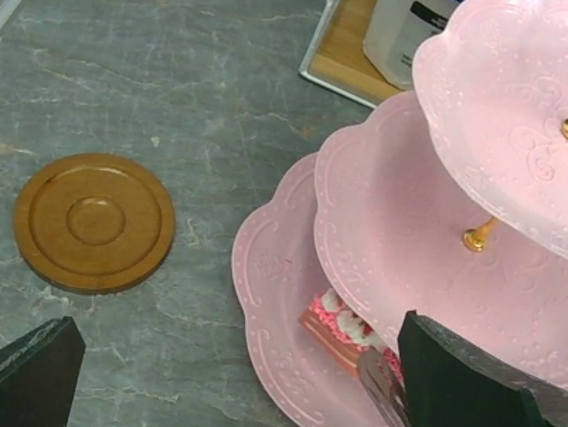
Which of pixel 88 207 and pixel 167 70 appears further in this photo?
pixel 167 70

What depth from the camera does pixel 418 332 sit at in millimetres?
136

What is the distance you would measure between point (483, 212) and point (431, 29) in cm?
19.5

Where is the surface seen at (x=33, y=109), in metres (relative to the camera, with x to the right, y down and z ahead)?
(-0.193, -0.079, 0.463)

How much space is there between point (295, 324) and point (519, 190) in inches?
7.87

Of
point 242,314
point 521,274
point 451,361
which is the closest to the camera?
point 451,361

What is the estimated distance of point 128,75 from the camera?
50.3cm

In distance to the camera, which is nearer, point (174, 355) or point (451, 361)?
point (451, 361)

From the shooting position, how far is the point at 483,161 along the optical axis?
0.858 feet

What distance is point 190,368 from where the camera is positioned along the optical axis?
0.388 m

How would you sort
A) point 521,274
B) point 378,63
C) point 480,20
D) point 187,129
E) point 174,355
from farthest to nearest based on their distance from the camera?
point 378,63 > point 187,129 > point 174,355 > point 521,274 > point 480,20

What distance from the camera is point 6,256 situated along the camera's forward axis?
1.300 ft

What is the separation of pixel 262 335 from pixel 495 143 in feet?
0.654

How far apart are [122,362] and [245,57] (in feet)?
0.966

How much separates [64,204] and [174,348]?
127 mm

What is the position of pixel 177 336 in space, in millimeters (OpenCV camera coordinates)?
(-71, 82, 397)

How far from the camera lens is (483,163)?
0.852ft

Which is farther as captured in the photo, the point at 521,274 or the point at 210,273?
the point at 210,273

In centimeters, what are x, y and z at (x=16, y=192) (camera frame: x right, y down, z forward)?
(-19.0, -1.5, 42.2)

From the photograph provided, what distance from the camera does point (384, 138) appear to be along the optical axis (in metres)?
0.376

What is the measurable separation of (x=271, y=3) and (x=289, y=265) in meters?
0.284

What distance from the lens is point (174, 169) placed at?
46.7 centimetres

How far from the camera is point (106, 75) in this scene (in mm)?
497
